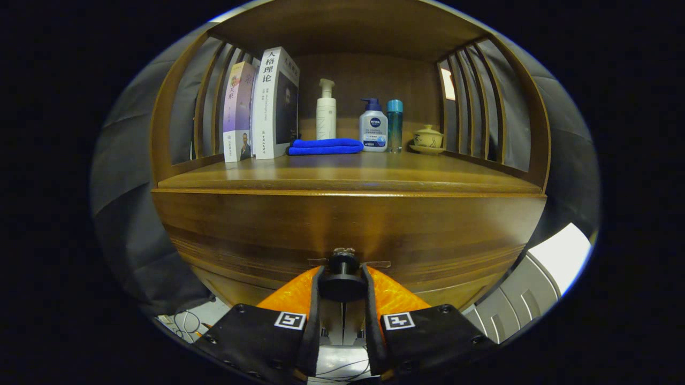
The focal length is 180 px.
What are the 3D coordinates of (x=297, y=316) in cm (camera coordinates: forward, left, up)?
(6.4, 2.4, -6.5)

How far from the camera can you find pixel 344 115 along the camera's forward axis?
41.3 centimetres

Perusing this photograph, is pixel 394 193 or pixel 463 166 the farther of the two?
pixel 463 166

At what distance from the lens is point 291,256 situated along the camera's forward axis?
0.142m

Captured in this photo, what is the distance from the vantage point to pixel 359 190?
0.125 meters

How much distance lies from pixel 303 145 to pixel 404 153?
0.740 feet

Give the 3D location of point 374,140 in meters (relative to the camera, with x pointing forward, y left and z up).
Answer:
(0.340, -0.057, 0.139)

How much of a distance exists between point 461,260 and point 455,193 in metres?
0.093

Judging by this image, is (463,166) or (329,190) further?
(463,166)

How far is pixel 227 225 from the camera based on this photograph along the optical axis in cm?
13.2

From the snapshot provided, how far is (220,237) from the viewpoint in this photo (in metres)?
0.138

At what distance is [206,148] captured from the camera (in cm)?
23.5

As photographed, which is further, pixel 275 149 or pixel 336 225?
pixel 275 149

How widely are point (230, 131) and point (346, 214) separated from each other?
10.60 inches

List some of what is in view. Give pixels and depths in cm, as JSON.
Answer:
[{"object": "dark drawer knob", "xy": [343, 267], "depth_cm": 12.9}]

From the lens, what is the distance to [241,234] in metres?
0.135

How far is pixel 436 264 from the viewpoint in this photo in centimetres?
14.9

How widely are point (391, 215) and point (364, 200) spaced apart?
0.025 meters
